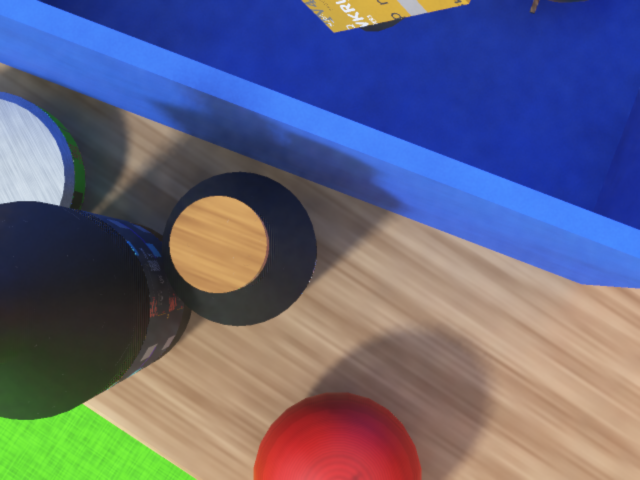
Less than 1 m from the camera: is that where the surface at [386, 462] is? Yes.
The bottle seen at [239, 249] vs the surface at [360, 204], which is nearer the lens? bottle seen at [239, 249]
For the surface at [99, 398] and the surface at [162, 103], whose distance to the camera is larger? surface at [99, 398]
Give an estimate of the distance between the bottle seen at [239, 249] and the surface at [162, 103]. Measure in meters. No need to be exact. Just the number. 0.13
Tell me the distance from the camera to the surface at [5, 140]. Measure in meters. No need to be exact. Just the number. 0.56
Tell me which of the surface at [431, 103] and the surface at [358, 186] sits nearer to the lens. surface at [358, 186]
